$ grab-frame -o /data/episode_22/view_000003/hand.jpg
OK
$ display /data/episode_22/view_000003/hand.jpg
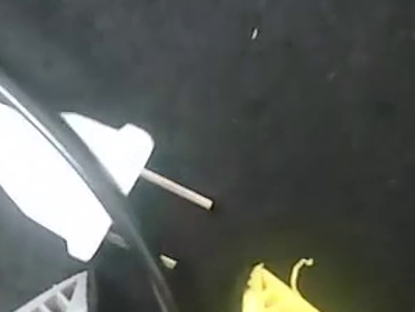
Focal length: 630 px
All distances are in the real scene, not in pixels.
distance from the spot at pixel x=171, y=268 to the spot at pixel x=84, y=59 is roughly 40 millimeters
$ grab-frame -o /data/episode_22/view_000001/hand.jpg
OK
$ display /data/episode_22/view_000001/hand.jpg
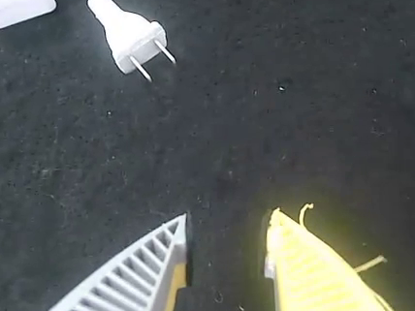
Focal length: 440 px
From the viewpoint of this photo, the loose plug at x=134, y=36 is 194 millimeters away.
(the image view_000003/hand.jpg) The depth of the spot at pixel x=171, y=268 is 114 millimeters.
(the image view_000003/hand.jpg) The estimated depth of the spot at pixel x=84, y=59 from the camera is 106 millimeters.
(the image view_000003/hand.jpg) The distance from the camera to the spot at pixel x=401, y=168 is 114 millimeters.
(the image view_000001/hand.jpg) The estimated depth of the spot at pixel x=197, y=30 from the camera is 212 millimeters.
